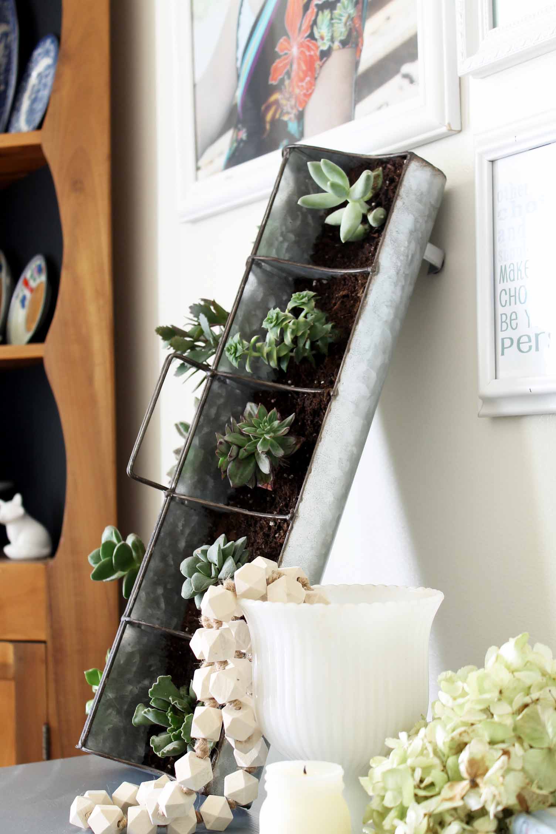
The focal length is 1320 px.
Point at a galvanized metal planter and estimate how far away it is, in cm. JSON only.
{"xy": [228, 395], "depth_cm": 126.9}
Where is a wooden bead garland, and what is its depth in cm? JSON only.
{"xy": [209, 716], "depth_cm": 104.2}
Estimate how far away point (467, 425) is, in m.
1.229
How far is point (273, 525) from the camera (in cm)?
121.1
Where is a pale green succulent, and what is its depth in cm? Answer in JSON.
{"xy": [343, 195], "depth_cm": 123.3}
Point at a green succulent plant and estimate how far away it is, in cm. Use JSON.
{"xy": [286, 335], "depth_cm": 121.8}
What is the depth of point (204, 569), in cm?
116.0
